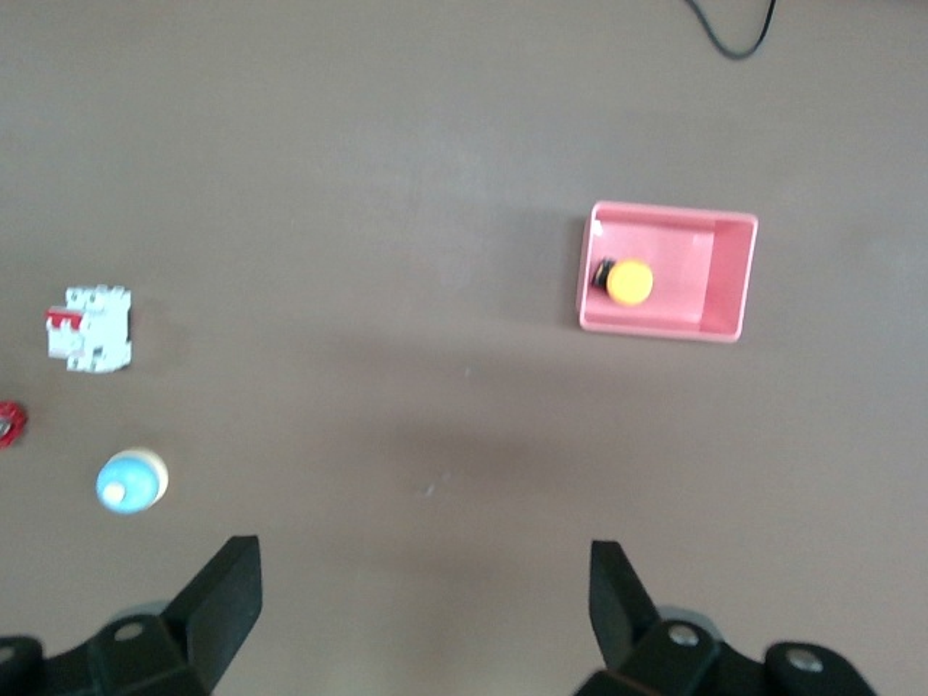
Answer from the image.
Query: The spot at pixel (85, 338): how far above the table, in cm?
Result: ~6.3 cm.
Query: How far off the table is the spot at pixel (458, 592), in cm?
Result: ~0.0 cm.
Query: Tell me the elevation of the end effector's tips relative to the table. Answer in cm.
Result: ~41.3 cm.
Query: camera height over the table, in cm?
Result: ~56.5 cm.
